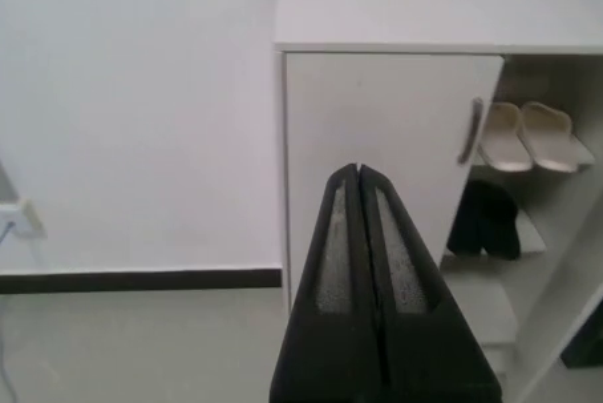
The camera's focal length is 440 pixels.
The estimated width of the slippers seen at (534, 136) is 3.1 in.
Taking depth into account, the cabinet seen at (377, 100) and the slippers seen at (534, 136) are 12.8 in apart.
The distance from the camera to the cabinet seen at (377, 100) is 18.9 in.
